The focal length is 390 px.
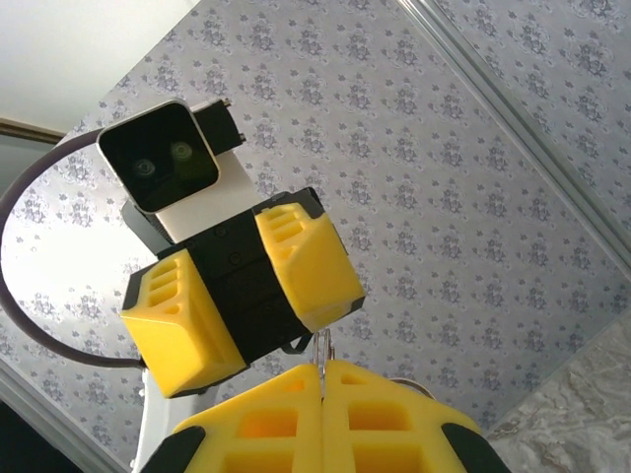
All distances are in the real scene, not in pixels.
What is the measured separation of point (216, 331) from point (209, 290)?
4.6cm

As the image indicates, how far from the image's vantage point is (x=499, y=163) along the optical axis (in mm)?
720

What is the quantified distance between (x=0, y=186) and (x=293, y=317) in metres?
3.085

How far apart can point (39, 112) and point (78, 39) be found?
1.740 feet

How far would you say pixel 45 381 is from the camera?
736 millimetres

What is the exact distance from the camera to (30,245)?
0.709m

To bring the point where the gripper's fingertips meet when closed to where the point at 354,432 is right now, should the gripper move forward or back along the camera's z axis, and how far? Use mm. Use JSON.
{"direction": "back", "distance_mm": 31}

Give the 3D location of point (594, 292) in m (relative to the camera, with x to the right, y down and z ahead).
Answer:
(0.546, 0.109, 0.750)

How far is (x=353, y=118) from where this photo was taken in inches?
27.81

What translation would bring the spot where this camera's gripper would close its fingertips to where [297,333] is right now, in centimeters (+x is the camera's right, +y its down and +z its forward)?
(-1.1, 1.2, 9.5)

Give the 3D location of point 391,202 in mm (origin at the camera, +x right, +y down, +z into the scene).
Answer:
(141, -65, 723)

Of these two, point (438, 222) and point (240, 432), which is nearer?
point (240, 432)

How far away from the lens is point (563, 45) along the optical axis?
1.678ft

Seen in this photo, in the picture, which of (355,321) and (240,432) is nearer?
(240,432)

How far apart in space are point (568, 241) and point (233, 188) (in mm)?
759

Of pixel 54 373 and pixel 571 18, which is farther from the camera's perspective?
pixel 54 373

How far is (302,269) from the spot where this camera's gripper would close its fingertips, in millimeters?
37

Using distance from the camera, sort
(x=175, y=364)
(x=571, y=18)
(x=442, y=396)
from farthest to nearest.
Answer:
(x=442, y=396) → (x=571, y=18) → (x=175, y=364)

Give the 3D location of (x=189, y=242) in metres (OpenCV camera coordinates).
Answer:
(-0.061, 0.003, 0.185)

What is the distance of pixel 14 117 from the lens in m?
2.164

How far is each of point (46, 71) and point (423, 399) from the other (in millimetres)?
2661

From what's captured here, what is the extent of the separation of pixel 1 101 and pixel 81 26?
22.83 inches

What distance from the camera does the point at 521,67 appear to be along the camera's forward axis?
0.607 meters

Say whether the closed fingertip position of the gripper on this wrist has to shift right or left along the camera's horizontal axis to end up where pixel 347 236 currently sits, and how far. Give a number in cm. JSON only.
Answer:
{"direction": "right", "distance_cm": 5.7}

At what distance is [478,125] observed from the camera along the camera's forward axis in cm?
71.2

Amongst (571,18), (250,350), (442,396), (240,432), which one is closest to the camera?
(240,432)

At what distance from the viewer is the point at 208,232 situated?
185 mm
